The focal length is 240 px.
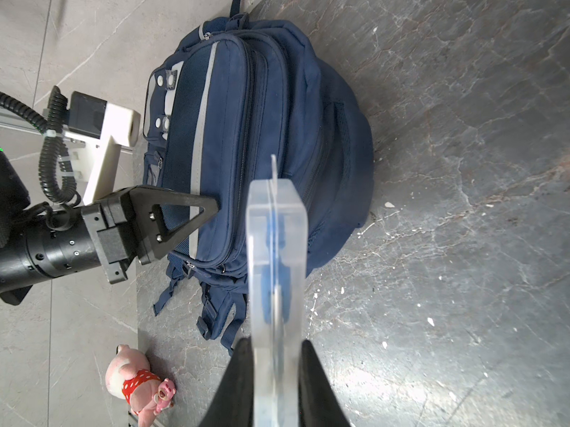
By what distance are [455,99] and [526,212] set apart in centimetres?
10.3

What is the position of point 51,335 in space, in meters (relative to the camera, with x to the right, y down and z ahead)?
(-0.585, 0.286, 0.577)

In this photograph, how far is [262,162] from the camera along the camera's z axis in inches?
8.86

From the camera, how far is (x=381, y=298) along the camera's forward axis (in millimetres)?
248

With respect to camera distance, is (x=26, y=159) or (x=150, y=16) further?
(x=26, y=159)

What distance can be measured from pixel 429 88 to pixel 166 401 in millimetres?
659

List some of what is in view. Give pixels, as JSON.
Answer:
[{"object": "clear plastic case", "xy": [275, 240]}]

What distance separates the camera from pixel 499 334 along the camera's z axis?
19.2 centimetres

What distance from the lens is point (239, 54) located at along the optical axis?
0.223 meters

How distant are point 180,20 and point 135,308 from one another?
71.4 cm

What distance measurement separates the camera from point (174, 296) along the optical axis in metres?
0.525

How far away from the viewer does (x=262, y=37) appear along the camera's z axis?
229mm

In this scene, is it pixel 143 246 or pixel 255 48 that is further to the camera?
pixel 255 48

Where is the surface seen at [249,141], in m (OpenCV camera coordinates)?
(-0.035, -0.064, 0.229)

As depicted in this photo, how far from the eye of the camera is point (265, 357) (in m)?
0.072

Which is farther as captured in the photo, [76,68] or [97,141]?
[76,68]

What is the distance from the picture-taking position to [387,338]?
0.243 m

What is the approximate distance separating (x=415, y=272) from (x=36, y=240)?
12.85 inches
